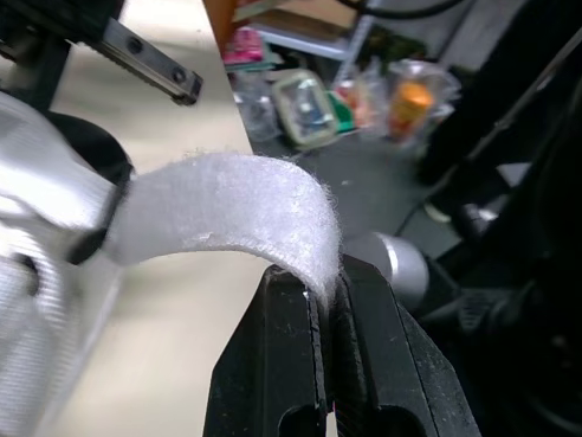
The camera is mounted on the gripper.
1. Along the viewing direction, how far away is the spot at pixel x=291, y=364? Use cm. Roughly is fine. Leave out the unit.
6
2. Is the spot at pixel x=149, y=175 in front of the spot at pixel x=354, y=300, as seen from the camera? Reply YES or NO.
NO
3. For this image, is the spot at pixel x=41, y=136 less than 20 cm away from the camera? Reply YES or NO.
YES
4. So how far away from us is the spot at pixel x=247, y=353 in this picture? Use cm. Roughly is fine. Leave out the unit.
7
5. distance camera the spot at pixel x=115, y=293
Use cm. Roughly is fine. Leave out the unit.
16
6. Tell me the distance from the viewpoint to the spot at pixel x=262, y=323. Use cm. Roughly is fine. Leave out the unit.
7
